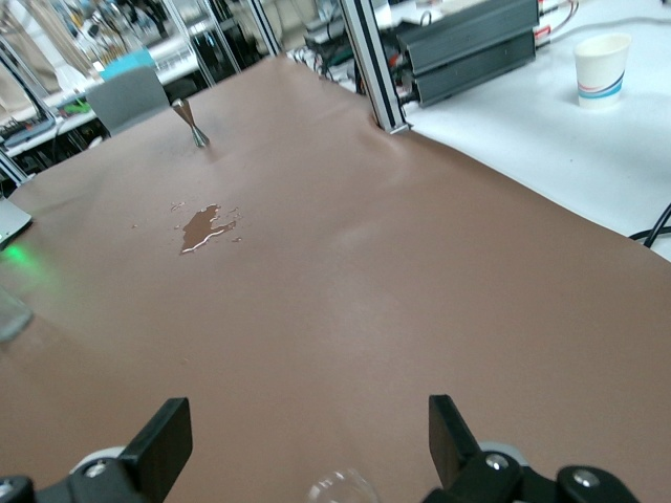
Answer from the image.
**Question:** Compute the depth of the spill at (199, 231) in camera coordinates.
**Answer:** about 74.5 cm

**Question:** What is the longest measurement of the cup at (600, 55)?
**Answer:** about 9.7 cm

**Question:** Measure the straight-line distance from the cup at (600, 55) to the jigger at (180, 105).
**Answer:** about 101.7 cm

